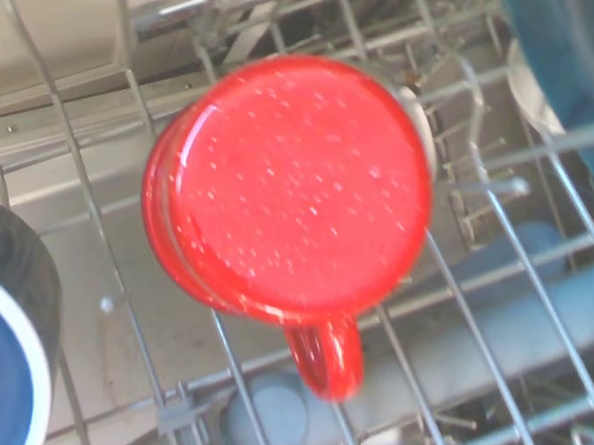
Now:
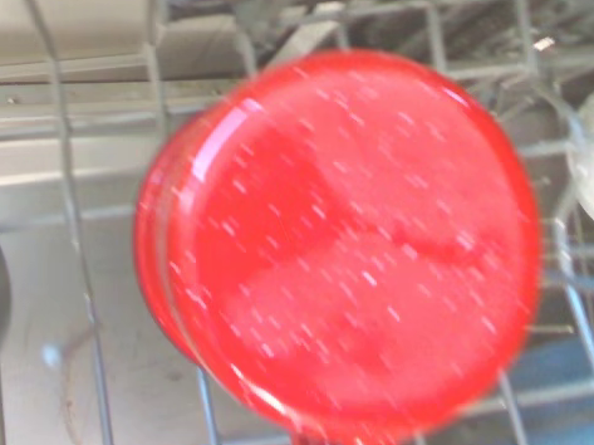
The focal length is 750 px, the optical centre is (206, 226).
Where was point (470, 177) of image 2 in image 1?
[369, 129]
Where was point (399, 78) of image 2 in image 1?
[308, 70]
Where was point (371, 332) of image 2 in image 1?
[320, 247]
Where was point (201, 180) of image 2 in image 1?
[185, 166]
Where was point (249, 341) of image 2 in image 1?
[238, 269]
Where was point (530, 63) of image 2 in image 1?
[428, 25]
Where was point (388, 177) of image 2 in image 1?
[313, 139]
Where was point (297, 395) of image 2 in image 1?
[278, 299]
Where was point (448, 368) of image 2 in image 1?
[378, 262]
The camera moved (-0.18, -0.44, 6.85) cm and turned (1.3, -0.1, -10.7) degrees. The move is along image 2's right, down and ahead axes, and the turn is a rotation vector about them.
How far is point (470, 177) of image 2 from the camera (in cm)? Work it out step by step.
In image 1: (369, 129)
Lens distortion: small
Corrected for the turn = (369, 129) rotated by (-1.3, 0.1, 10.7) degrees = (384, 178)
Disparity in x = 384 - 470 = -86 px
Pixels from centre = 384 - 206 = 178 px
Depth = (focal length * move right - pixels from centre * move ahead) / disparity = (750 * (-0.18) - 178 * 6.85) / (-86) = (-135 - 1219.3) / (-86) = -1354.3 / (-86) = 15.7 cm
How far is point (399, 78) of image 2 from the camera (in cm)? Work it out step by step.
In image 1: (308, 70)
Lens distortion: small
Corrected for the turn = (308, 70) rotated by (-1.3, 0.1, 10.7) degrees = (334, 109)
Disparity in x = 334 - 399 = -65 px
Pixels from centre = 334 - 206 = 128 px
Depth = (focal length * move right - pixels from centre * move ahead) / disparity = (750 * (-0.18) - 128 * 6.85) / (-65) = (-135 - 876.8) / (-65) = -1011.8 / (-65) = 15.6 cm
